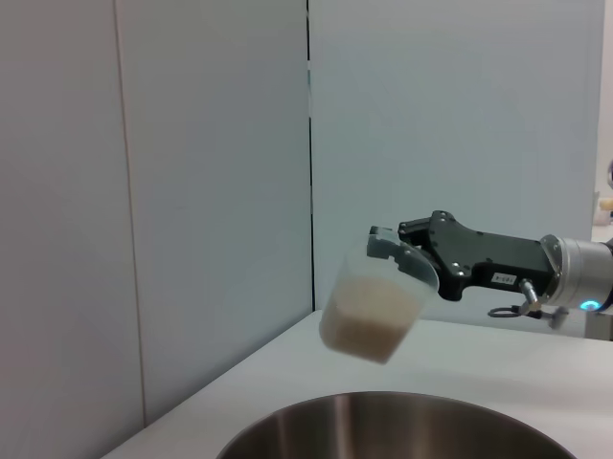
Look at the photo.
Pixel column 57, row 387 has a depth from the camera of 50 cm.
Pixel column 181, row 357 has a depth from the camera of 64 cm.
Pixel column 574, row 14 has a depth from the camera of 73 cm.
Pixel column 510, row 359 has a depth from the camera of 72 cm.
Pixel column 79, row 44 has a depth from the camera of 49 cm.
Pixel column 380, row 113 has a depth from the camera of 84 cm.
